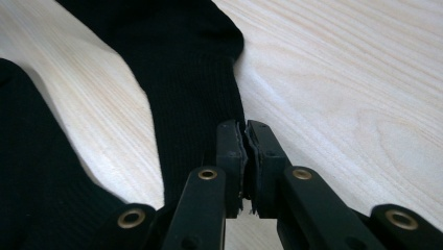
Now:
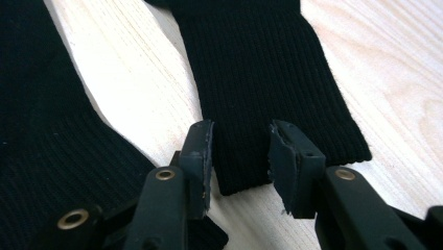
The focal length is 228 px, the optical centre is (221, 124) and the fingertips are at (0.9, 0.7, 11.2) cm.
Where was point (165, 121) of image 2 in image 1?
[142, 173]
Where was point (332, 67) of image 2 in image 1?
[272, 98]
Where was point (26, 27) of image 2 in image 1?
[33, 121]
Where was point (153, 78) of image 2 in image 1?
[128, 140]
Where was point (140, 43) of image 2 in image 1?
[116, 113]
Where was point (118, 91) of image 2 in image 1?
[104, 156]
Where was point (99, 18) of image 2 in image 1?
[84, 99]
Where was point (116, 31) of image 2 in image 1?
[97, 107]
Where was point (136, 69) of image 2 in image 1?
[115, 135]
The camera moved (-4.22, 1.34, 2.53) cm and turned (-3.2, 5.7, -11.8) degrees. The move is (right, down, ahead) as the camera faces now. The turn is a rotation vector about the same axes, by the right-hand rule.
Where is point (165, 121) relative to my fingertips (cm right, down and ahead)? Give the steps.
Same point in image 1: (142, 173)
Lens distortion: small
Without the rotation = (142, 173) rotated by (3.2, -5.7, 11.8) degrees = (109, 142)
Shift in x = 109 - 165 = -56 px
Pixels from centre = 109 - 221 = -112 px
Depth = (focal length * move right - pixels from centre * move ahead) / shift = (228 * (-4.22) - (-112) * 2.53) / (-56) = (-962.16 - (-283.36)) / (-56) = -678.8 / (-56) = 12.1 cm
Right of the camera = (x - centre x) * depth / focal length = (165 - 221) * 12.1 / 228 = -3.0 cm
Down from the camera = (y - centre y) * depth / focal length = (121 - 124) * 12.1 / 228 = -0.2 cm
From the fingertips = (right, down, depth) - fingertips = (-3.0, -0.2, 12.1) - (0.9, 0.7, 11.2) = (-3.9, -0.9, 0.9) cm
Between the fingers? maybe
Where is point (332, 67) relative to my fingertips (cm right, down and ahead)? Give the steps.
Same point in image 1: (272, 98)
Lens distortion: small
Without the rotation = (272, 98) rotated by (3.2, -5.7, 11.8) degrees = (254, 94)
Shift in x = 254 - 332 = -78 px
Pixels from centre = 254 - 221 = 33 px
Depth = (focal length * move right - pixels from centre * move ahead) / shift = (228 * (-4.22) - 33 * 2.53) / (-78) = (-962.16 - 83.49) / (-78) = -1045.65 / (-78) = 13.4 cm
Right of the camera = (x - centre x) * depth / focal length = (332 - 221) * 13.4 / 228 = 6.5 cm
Down from the camera = (y - centre y) * depth / focal length = (67 - 124) * 13.4 / 228 = -3.4 cm
From the fingertips = (right, down, depth) - fingertips = (6.5, -3.4, 13.4) - (0.9, 0.7, 11.2) = (5.6, -4.1, 2.2) cm
Between the fingers? no
